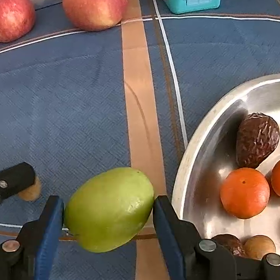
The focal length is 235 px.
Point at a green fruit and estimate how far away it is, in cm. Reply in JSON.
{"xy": [109, 209], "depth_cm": 10.5}
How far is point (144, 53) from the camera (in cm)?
21.9
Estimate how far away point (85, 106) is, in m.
0.210
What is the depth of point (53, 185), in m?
0.191
